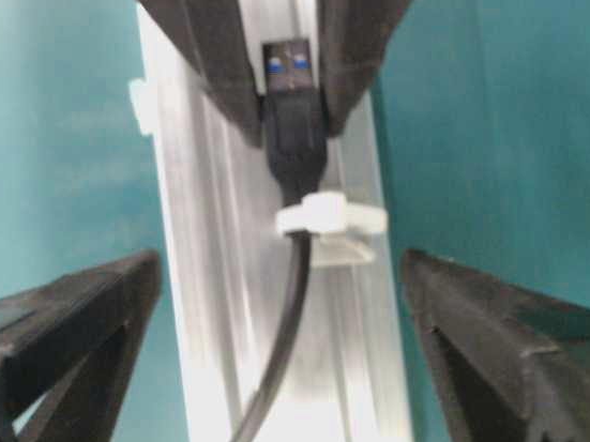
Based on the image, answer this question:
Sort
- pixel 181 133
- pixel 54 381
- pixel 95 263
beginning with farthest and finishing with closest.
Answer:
pixel 95 263 > pixel 181 133 > pixel 54 381

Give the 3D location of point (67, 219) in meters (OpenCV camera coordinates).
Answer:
(-0.068, 0.000, 0.209)

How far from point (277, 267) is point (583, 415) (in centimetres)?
12.6

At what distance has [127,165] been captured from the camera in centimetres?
21.1

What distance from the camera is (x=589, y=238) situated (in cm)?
22.0

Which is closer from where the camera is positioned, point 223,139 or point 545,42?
point 223,139

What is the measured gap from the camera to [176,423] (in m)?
0.21

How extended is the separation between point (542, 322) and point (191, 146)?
4.51 inches

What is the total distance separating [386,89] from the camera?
218 mm

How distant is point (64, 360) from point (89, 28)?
0.446 feet

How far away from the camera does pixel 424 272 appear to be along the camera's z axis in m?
0.14

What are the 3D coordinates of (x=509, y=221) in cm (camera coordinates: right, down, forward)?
(6.7, 0.0, 21.9)

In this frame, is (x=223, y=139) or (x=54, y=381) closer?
(x=54, y=381)

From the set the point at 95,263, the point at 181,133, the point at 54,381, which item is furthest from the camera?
the point at 95,263

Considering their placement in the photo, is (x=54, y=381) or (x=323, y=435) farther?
(x=323, y=435)

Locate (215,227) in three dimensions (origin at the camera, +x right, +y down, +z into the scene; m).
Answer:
(-0.022, 0.002, 0.191)

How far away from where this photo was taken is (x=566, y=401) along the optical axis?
7.9cm

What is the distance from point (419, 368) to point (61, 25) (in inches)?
5.95

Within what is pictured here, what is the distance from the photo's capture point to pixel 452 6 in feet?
0.72

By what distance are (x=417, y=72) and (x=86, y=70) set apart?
0.10 meters

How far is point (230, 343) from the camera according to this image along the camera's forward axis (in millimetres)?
200

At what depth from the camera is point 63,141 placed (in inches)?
8.28

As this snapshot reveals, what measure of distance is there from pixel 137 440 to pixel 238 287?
57 millimetres
